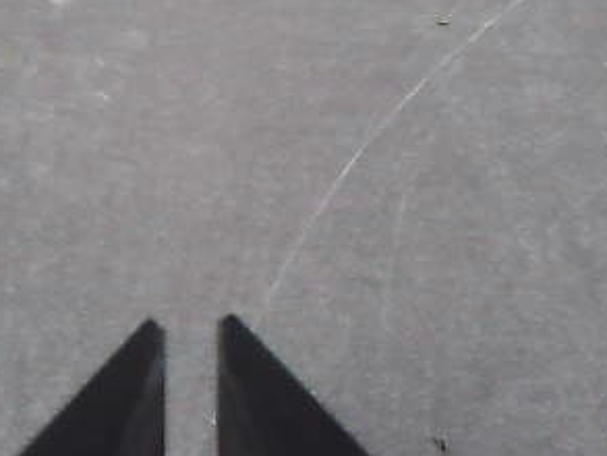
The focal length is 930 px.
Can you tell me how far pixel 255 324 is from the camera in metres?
0.291

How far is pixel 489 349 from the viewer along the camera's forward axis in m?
0.296

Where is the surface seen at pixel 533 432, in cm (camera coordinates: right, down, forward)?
(6.2, 5.5, 27.4)

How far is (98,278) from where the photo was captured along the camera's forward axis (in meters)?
0.296

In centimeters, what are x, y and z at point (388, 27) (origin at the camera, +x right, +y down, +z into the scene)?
(4.2, -9.7, 45.5)

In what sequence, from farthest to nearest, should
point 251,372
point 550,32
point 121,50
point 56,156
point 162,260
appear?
point 550,32, point 121,50, point 56,156, point 162,260, point 251,372

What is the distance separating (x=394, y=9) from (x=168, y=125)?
16.0 cm

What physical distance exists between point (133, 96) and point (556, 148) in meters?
0.172

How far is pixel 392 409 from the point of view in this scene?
27.3 centimetres

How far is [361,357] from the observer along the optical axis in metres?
0.287

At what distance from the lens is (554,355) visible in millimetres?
298

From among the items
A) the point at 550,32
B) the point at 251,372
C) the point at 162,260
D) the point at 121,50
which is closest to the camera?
the point at 251,372

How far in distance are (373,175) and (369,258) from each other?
4.8cm

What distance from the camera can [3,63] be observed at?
1.275ft

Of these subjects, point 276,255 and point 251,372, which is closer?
point 251,372

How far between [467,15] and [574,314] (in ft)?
0.685

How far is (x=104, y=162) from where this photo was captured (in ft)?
1.127

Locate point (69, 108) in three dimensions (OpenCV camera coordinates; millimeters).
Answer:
(-94, -48, 368)

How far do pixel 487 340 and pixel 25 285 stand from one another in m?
0.143

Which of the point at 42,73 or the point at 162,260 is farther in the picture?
the point at 42,73

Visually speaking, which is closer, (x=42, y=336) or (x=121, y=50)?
(x=42, y=336)

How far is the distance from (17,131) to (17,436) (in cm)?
14.3

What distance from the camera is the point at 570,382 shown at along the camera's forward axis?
0.291m
